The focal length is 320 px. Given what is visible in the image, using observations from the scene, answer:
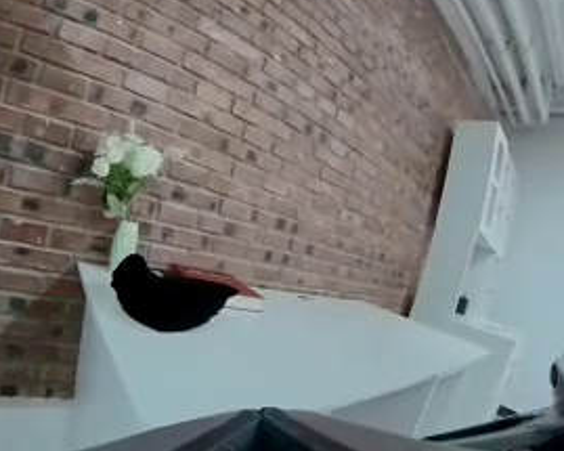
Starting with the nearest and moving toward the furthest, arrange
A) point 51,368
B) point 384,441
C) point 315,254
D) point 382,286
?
point 384,441, point 51,368, point 315,254, point 382,286

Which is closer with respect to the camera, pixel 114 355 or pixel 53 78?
pixel 114 355

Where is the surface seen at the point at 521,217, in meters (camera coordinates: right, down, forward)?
(2.236, -0.129, 2.616)

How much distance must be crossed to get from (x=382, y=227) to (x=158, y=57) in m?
1.221

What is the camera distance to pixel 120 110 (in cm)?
69.3

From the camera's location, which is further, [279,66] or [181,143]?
[279,66]

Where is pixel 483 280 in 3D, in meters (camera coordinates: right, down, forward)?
(1.557, 0.387, 2.208)

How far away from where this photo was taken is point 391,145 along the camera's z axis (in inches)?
58.66

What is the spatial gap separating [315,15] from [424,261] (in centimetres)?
155.9

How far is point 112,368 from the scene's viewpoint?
29.9cm

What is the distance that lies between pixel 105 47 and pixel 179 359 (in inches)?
28.27

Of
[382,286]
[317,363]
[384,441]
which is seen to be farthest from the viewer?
[382,286]

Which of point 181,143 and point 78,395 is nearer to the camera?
point 78,395

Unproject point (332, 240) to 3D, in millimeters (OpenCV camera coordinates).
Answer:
(206, 58, 1290)

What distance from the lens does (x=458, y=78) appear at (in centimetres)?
200.6

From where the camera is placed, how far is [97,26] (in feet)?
2.044

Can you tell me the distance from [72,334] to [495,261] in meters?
2.680

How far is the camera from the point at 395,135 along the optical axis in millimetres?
1510

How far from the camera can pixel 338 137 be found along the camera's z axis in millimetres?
1228

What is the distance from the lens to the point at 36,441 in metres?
0.572

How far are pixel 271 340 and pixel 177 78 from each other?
0.688 m

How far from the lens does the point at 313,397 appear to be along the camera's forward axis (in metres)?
0.366

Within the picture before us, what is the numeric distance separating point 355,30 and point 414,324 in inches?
47.84
